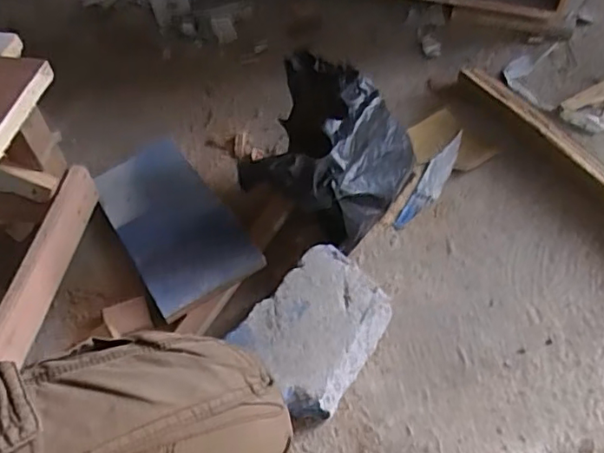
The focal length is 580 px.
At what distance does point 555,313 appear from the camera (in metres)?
0.690

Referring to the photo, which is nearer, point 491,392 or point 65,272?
point 491,392

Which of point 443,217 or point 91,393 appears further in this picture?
point 443,217

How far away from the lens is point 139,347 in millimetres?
438

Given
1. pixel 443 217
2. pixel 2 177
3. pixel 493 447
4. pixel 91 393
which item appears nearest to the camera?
pixel 91 393

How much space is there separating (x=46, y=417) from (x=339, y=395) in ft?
1.078

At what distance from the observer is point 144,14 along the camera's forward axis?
107.9cm

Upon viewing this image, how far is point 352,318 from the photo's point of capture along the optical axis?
24.09 inches

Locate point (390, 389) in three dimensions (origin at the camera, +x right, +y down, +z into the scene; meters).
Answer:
(0.097, 0.180, 0.645)

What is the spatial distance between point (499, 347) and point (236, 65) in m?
0.623

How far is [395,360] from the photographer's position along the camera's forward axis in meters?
0.663

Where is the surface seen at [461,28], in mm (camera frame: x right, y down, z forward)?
(278, -347, 1022)

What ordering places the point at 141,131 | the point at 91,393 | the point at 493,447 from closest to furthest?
the point at 91,393 → the point at 493,447 → the point at 141,131

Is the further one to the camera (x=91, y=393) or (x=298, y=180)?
(x=298, y=180)

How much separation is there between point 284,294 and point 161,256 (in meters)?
0.195

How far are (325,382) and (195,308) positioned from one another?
0.189 meters

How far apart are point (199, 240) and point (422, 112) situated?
0.407 metres

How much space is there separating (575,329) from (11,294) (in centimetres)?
63.8

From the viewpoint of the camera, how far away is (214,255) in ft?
2.424

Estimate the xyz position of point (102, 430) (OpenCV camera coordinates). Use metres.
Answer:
(-0.128, 0.130, 0.374)

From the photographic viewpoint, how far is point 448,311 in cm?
70.2

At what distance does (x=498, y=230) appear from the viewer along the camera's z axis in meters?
0.764

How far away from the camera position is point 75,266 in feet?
2.479
